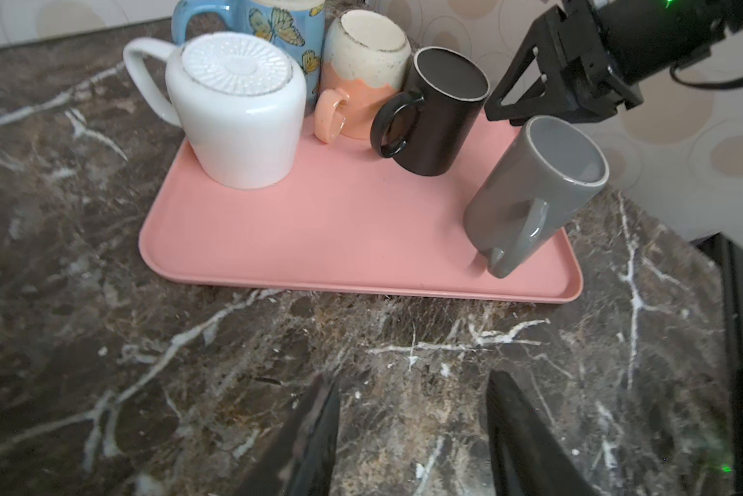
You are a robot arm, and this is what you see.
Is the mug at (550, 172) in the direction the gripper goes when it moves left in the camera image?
No.

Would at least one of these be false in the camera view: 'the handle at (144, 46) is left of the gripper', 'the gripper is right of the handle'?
No.

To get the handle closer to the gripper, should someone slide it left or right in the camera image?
Right.

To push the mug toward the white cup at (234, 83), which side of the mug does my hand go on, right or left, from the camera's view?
Right.

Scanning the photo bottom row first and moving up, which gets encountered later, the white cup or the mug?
The white cup.

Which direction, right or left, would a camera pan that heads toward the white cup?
Left.

